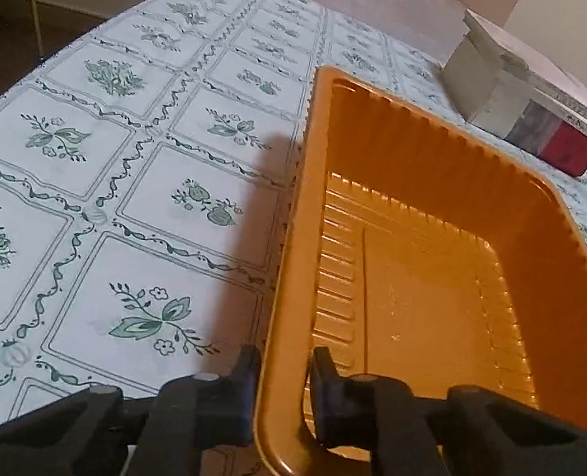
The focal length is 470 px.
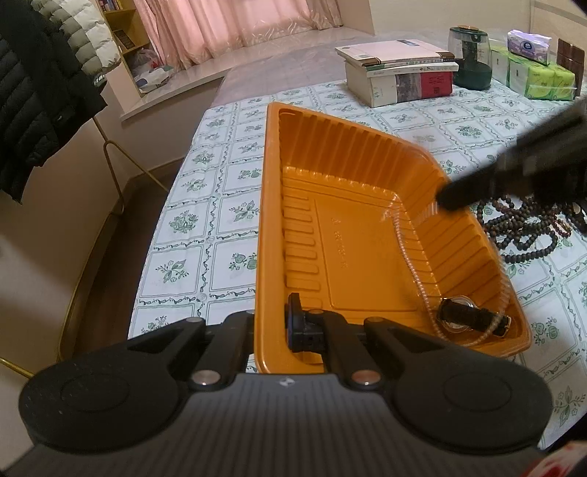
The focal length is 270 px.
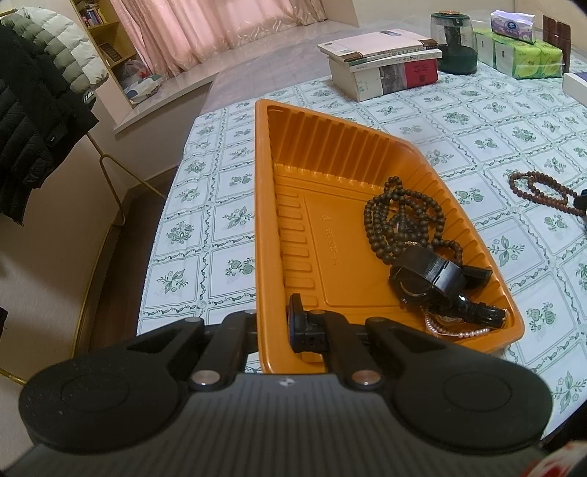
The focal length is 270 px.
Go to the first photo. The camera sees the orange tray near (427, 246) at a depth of 12.2 in.
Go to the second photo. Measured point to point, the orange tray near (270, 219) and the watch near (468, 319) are 6.7 in apart.
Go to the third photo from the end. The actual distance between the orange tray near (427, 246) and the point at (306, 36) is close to 13.4 in.
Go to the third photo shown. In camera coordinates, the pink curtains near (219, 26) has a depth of 59.6 in.
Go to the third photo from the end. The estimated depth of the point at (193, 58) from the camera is 14.5 in.
